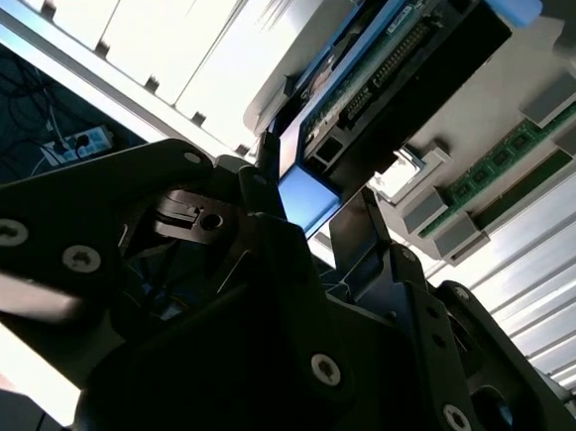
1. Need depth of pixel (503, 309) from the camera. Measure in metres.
Roughly 0.375 m from the viewpoint.
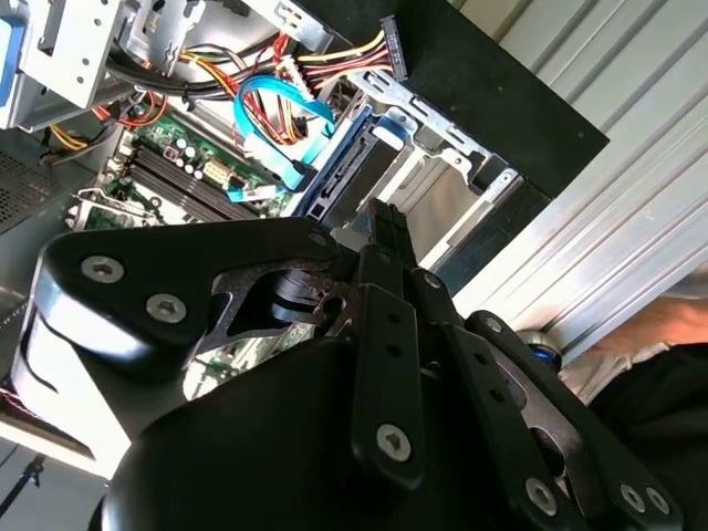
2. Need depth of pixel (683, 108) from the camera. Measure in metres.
Roughly 0.349 m from the viewpoint.
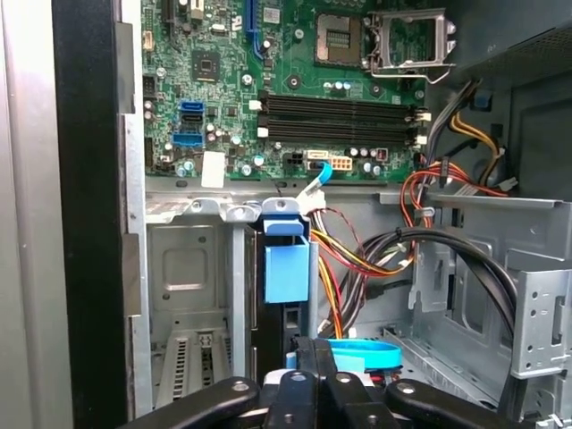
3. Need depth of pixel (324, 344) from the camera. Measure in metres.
Roughly 0.148 m from the viewpoint.
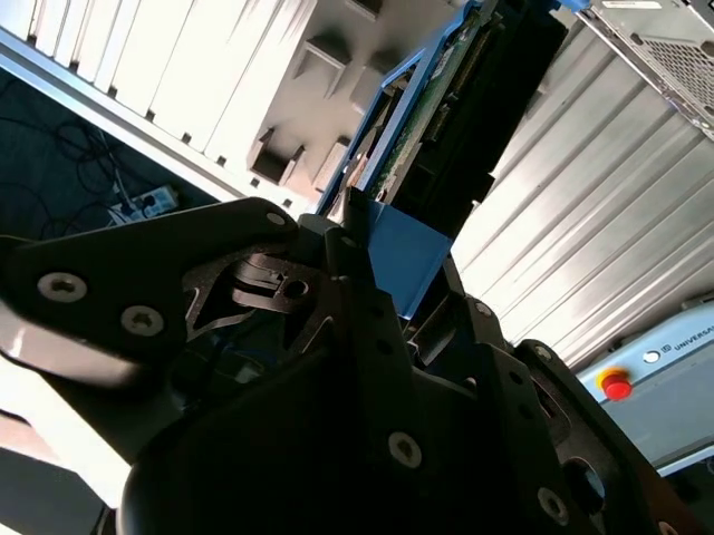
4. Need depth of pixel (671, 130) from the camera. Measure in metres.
Roughly 0.403 m from the viewpoint.
